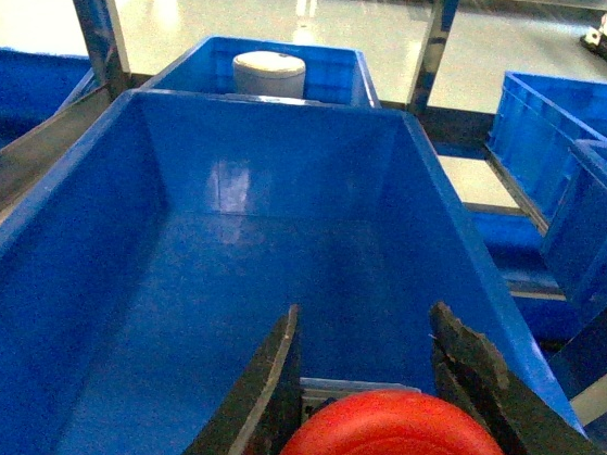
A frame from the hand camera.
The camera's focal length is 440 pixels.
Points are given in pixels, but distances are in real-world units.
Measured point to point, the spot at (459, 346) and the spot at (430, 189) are 36 centimeters apart.
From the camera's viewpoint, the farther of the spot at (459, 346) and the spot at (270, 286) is the spot at (270, 286).
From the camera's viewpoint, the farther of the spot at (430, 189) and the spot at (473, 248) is the spot at (430, 189).
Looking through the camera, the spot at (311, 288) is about 52 centimeters away.
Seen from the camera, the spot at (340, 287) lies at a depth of 53 centimeters.
